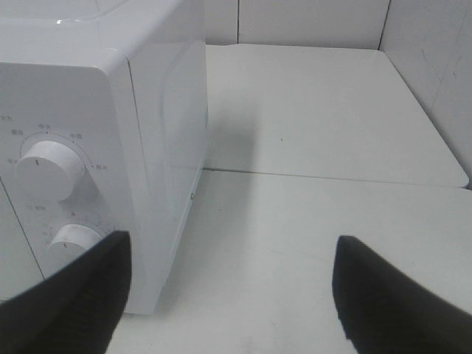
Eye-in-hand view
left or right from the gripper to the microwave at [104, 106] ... left
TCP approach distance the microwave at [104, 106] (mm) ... 117
